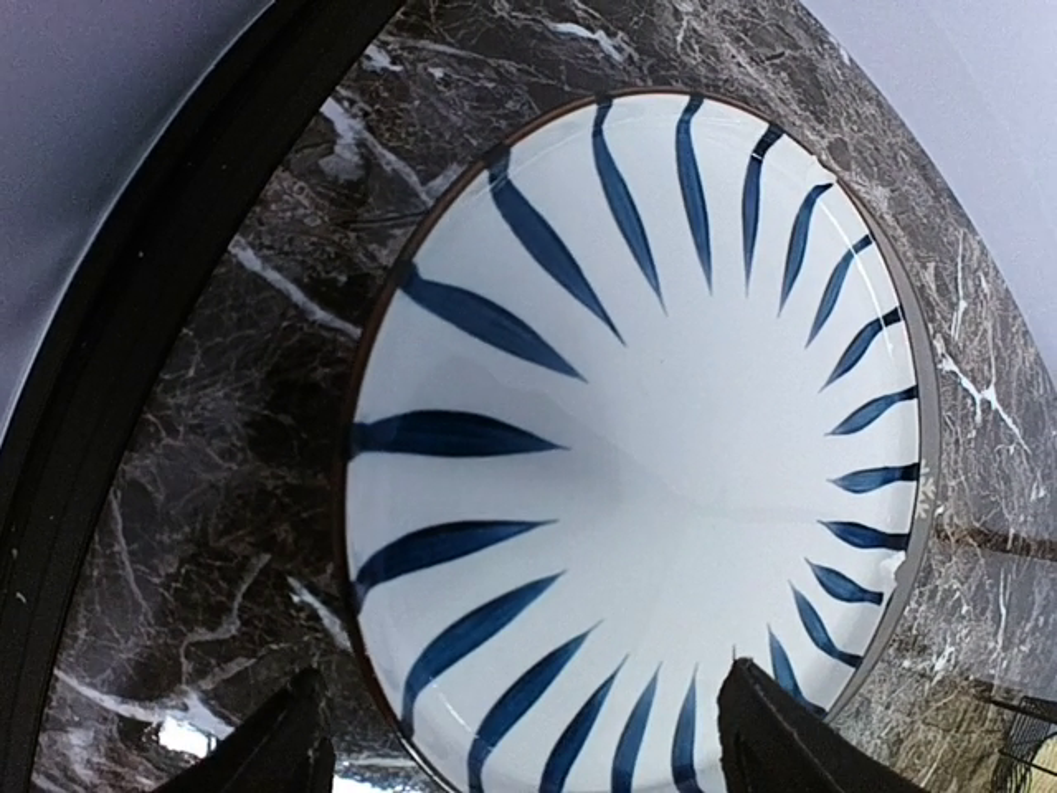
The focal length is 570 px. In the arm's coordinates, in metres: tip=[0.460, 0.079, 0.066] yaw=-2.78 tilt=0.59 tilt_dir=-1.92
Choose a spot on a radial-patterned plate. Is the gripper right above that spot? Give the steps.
Radial-patterned plate: at (644, 397)
Spot straight below the gripper: (485, 652)
Gap right in the image ≈ 0.046 m
Gap up in the image ≈ 0.054 m
Image right, in the arm's axes = (cos(yaw), sin(yaw)) = (cos(-2.78), sin(-2.78)) = (-0.935, -0.354)
Image up, in the arm's axes = (-sin(yaw), cos(yaw)) = (0.354, -0.935)
Move = gap right × image right + gap up × image up = 0.046 × (-0.935, -0.354) + 0.054 × (0.354, -0.935) = (-0.024, -0.067) m
Target = tip + move = (0.460, 0.079) + (-0.024, -0.067) = (0.436, 0.012) m
Distance to move = √((-0.024)² + (-0.067)²) = 0.071 m
Lined up (within 0.02 m)? 0.071 ≥ 0.02, so no
